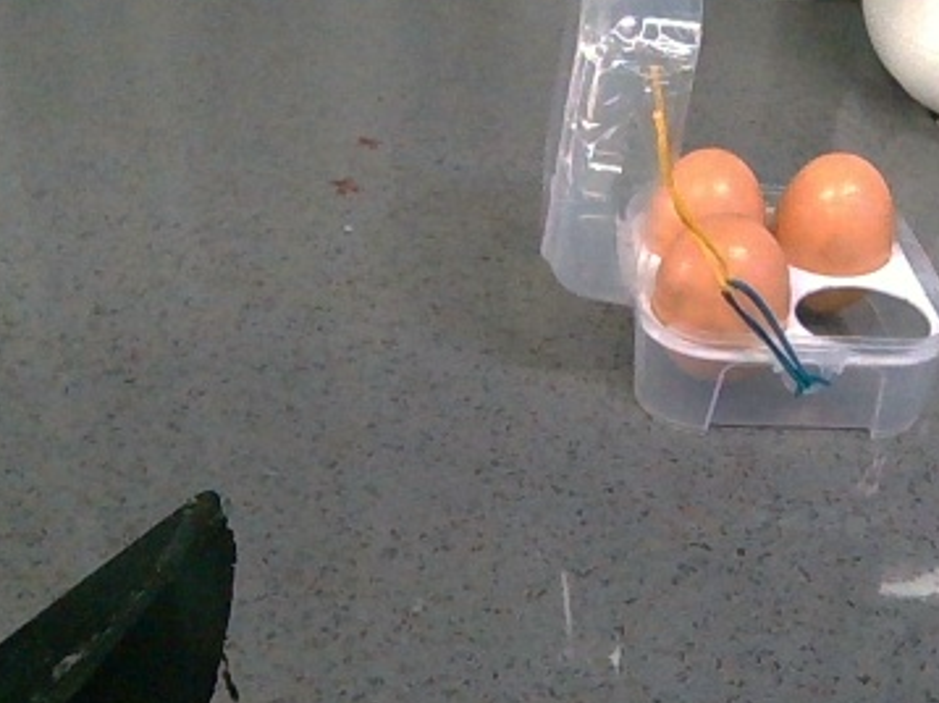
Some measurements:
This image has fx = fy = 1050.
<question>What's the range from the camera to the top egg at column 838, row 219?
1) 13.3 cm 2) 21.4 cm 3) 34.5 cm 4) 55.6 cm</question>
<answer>3)</answer>
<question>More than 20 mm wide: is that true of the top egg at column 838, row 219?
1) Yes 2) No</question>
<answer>1)</answer>
